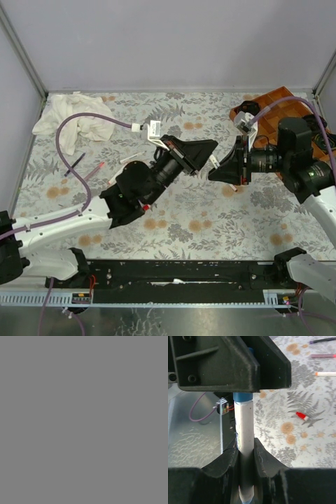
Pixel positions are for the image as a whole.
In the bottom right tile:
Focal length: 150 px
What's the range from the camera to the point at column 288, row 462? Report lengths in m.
0.422 m
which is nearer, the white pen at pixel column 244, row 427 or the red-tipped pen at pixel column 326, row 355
the white pen
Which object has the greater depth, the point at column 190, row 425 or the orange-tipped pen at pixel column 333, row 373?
the point at column 190, row 425
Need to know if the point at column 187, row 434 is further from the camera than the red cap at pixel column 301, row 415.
yes
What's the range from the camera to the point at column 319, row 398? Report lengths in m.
0.468 m
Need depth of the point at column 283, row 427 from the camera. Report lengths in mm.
478 mm
